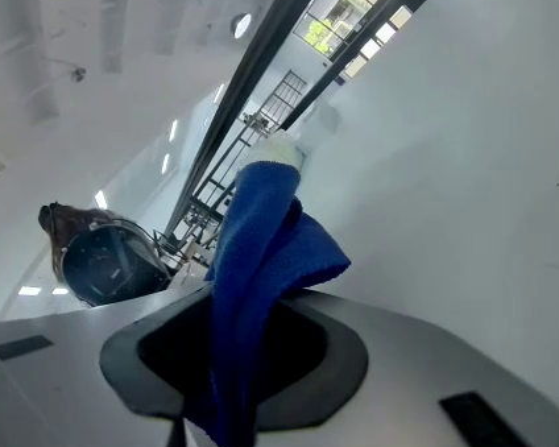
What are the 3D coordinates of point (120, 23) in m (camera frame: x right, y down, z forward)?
(-2.462, -3.224, 1.554)

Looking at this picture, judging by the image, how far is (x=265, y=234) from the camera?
93mm

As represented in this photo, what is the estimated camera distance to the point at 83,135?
198.1cm

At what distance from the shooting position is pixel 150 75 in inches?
107.67

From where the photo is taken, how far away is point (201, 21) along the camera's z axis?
9.683 feet

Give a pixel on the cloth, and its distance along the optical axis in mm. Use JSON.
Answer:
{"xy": [259, 248], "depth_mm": 92}

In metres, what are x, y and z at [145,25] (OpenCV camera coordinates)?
(-2.313, -3.592, 1.997)

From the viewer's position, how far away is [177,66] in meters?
3.164

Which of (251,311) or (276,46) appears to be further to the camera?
(276,46)

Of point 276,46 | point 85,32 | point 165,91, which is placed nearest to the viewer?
point 276,46

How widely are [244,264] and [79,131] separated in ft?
12.548

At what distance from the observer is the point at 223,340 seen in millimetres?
90

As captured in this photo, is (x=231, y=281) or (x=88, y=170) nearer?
(x=231, y=281)

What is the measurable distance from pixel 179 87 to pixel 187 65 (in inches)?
28.28

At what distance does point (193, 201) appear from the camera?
1329 millimetres

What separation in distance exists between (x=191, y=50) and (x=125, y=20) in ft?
6.634

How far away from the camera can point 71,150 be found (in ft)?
6.134

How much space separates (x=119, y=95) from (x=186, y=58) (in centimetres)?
201.9
